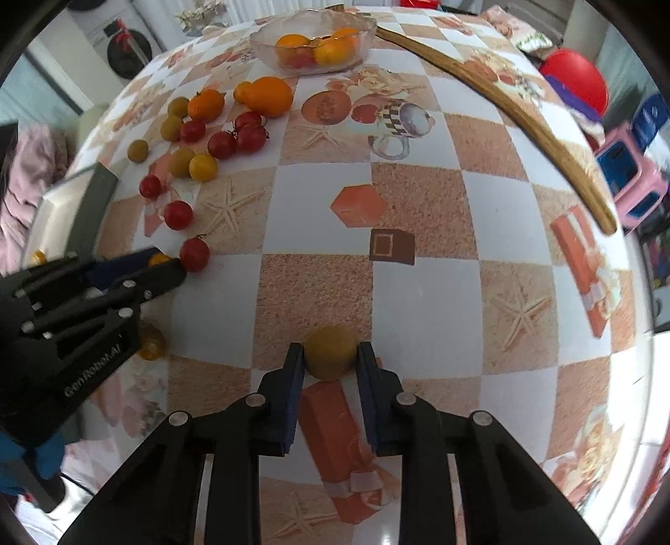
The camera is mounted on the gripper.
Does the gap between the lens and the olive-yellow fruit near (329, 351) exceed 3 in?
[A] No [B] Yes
B
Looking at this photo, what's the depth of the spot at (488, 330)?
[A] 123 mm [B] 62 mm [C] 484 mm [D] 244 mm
A
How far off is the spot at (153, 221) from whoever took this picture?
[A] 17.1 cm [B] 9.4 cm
A
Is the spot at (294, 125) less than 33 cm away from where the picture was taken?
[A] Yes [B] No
A
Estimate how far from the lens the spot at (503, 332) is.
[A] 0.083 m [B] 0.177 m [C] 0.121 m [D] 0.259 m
C
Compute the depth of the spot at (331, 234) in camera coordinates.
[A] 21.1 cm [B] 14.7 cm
B
